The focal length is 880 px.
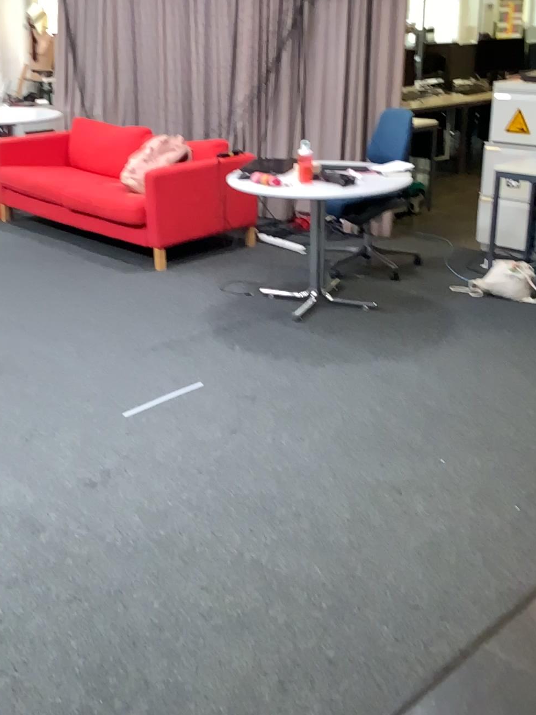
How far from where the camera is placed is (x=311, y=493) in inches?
120

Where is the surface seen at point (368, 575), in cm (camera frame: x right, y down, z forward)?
(29, 64, 264)

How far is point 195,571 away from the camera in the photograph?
2.65 meters

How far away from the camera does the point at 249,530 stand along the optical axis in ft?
9.35

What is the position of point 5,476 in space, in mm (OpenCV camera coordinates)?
(-935, 423, 3157)

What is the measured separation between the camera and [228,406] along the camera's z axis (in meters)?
3.70

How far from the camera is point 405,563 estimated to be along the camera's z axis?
2.69 metres

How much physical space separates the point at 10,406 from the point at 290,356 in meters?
1.31

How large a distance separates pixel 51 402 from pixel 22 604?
1.35 meters

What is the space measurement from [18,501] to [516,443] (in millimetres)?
1847

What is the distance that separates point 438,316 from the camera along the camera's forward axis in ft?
15.7

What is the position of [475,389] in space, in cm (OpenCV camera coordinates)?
(91, 14, 387)

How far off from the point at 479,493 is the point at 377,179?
210cm

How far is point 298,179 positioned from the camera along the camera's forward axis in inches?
179

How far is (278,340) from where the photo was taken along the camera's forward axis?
4.40 metres

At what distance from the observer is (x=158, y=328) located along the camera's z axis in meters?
4.56
